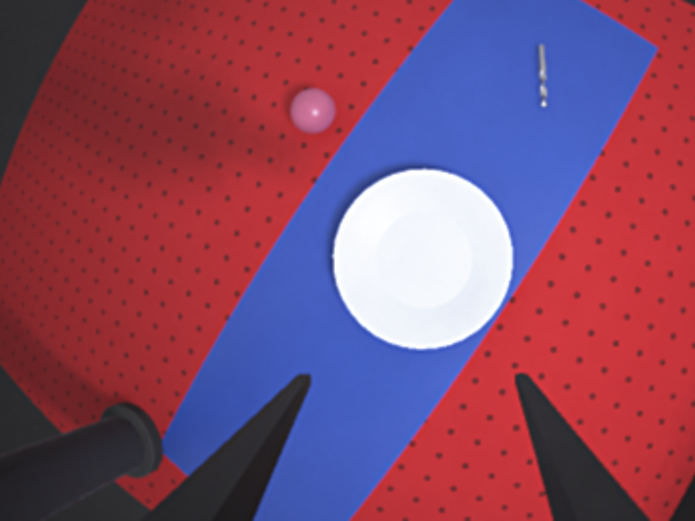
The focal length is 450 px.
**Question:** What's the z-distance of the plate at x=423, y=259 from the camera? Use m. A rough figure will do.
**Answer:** 0.41 metres

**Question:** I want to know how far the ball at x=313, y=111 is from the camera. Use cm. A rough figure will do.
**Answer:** 40 centimetres

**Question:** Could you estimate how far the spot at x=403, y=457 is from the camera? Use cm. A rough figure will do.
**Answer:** 41 centimetres

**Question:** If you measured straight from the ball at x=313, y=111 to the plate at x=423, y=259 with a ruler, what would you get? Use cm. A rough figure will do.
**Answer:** 17 centimetres

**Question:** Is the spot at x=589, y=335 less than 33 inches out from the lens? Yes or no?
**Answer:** yes

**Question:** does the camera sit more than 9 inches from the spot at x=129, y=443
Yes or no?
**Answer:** yes

